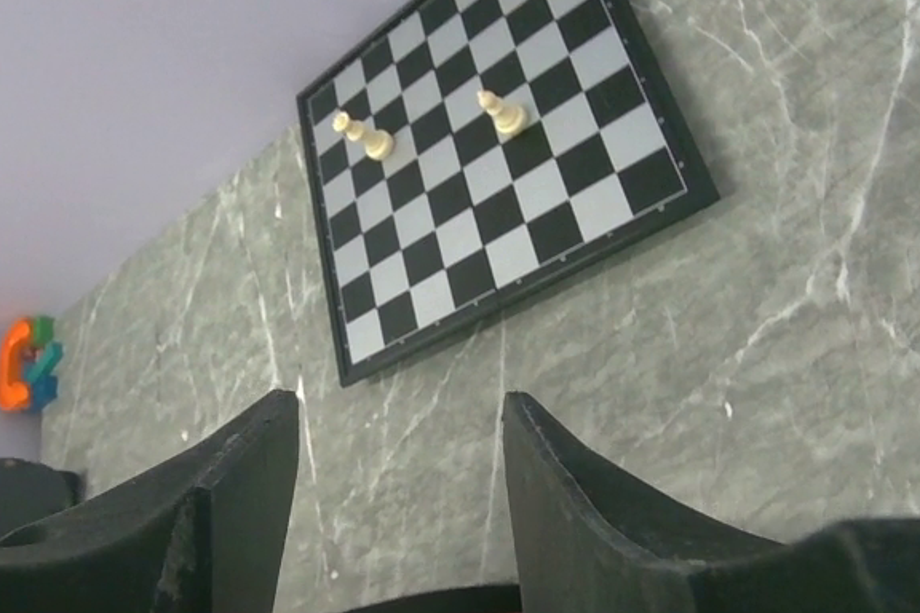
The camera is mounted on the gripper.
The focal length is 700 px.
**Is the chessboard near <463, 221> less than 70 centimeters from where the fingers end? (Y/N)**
Y

